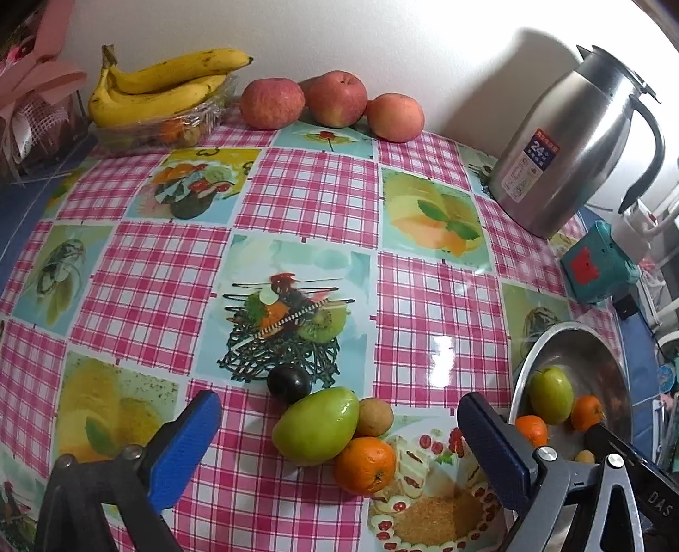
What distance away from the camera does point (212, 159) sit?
0.893ft

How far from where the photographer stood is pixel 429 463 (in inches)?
6.16

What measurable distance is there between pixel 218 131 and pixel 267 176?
13.0 centimetres

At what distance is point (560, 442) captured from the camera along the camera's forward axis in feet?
0.56

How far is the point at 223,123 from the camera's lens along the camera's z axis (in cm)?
32.1

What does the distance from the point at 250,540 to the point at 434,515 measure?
126mm

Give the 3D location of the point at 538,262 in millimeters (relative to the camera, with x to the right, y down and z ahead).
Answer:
(236, -23, 279)

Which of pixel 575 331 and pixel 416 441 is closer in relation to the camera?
pixel 416 441

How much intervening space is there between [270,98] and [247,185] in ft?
0.40

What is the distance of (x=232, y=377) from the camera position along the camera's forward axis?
0.554ft

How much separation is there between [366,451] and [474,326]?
14.1 cm

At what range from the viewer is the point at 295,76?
32.7 centimetres

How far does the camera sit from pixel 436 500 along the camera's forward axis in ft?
0.47

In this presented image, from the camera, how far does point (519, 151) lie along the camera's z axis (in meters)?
0.27

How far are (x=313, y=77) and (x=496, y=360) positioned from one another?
408 millimetres

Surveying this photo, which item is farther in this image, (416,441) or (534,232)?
(534,232)

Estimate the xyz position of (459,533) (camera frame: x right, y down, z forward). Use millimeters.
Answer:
(90, 182, 127)

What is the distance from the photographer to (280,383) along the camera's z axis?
154 mm

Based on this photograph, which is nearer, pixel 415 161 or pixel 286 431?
pixel 286 431

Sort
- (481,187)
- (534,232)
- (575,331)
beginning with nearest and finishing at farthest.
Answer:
1. (575,331)
2. (534,232)
3. (481,187)

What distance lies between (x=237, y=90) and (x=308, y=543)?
0.51 meters

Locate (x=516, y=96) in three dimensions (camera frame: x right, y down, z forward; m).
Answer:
(0.262, -0.280, 0.301)

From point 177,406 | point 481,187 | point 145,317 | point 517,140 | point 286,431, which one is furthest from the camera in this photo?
point 481,187
